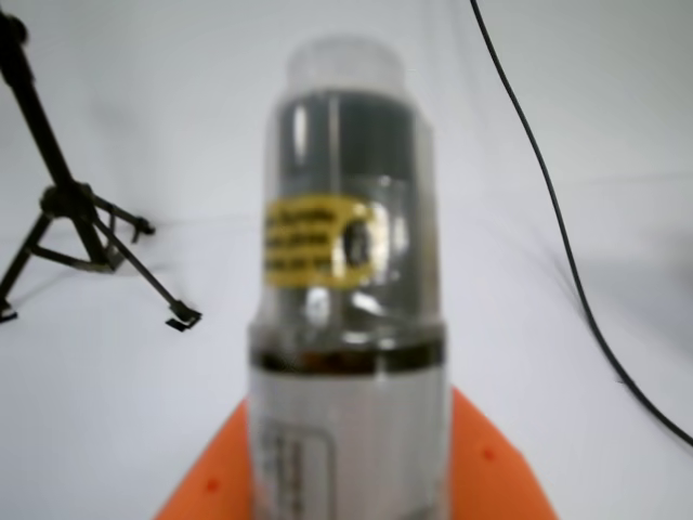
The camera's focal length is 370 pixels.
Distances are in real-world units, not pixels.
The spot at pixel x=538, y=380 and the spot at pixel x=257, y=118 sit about 39cm from each other.
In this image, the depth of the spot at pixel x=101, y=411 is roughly 27cm.
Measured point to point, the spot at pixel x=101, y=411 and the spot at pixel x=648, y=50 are 75cm apart.
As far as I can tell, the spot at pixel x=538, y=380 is 31cm from the camera.
